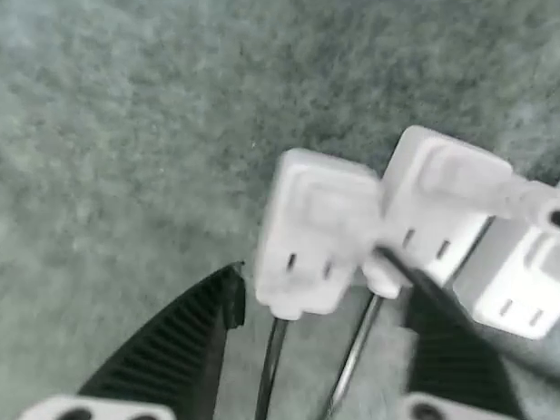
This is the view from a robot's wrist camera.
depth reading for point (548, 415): 18.2 cm
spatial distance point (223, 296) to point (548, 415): 17.1 cm
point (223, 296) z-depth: 11.0 cm
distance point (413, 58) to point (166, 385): 10.8 cm
